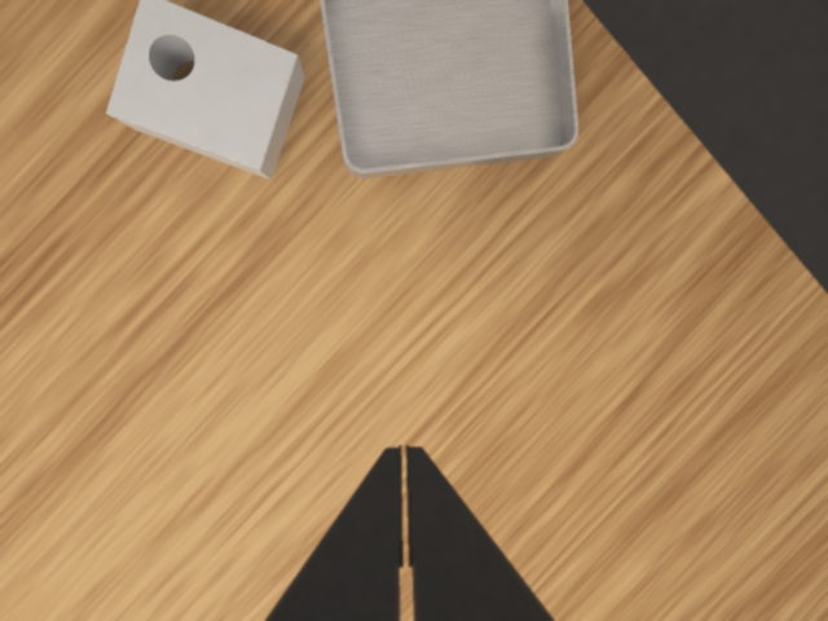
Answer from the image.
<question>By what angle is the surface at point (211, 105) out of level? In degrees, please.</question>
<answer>0</answer>
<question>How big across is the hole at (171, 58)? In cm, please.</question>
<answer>2</answer>
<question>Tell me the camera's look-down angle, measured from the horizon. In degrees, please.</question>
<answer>81</answer>
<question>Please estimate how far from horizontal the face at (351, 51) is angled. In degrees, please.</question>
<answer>0</answer>
